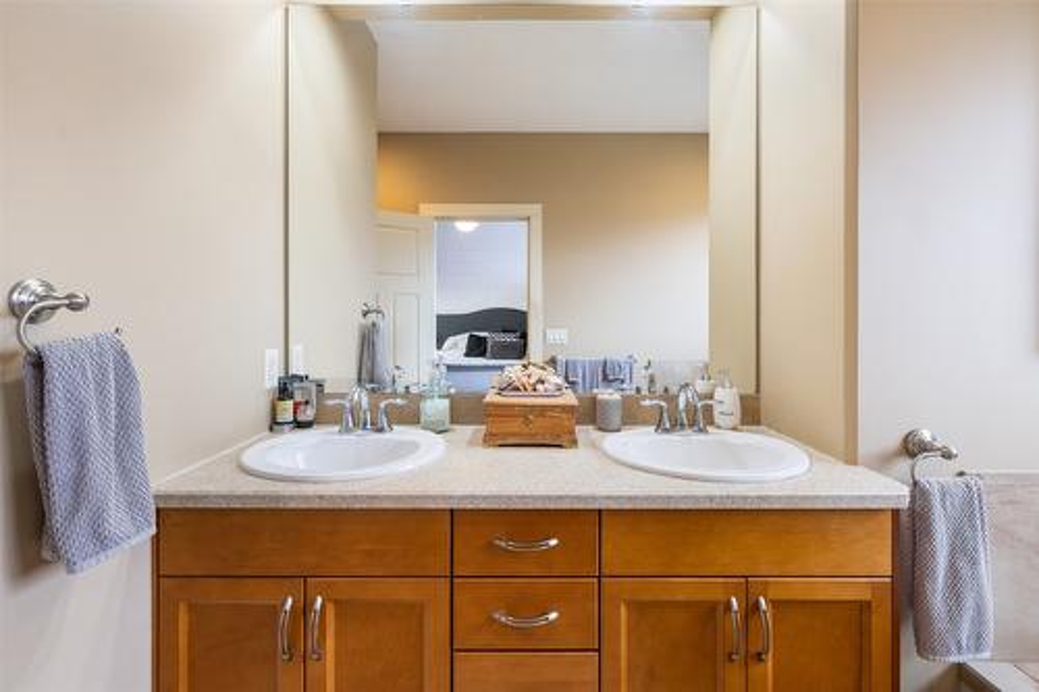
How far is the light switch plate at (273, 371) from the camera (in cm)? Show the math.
Endpoints: (272, 348), (272, 388)
True span ~ 12.0 cm
Apparent span = 388 - 348 = 40 px
Focal length ~ 510 px
Distance = focal length * true span / apparent span = 510 * 12.0 / 40 = 153.0 cm
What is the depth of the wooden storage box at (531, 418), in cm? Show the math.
Endpoints: (484, 418), (577, 419)
True span ~ 25.2 cm
Apparent span = sqrt((577 - 484)**2 + (419 - 418)**2) = 93 px
Distance = focal length * true span / apparent span = 510 * 25.2 / 93 = 138.2 cm
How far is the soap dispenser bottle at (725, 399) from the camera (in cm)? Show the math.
Endpoints: (727, 370), (727, 429)
True span ~ 17.9 cm
Apparent span = 429 - 370 = 59 px
Distance = focal length * true span / apparent span = 510 * 17.9 / 59 = 154.7 cm
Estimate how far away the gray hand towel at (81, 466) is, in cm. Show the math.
Endpoints: (73, 337), (97, 564)
True span ~ 35.4 cm
Apparent span = sqrt((97 - 73)**2 + (564 - 337)**2) = 228 px
Distance = focal length * true span / apparent span = 510 * 35.4 / 228 = 79.2 cm
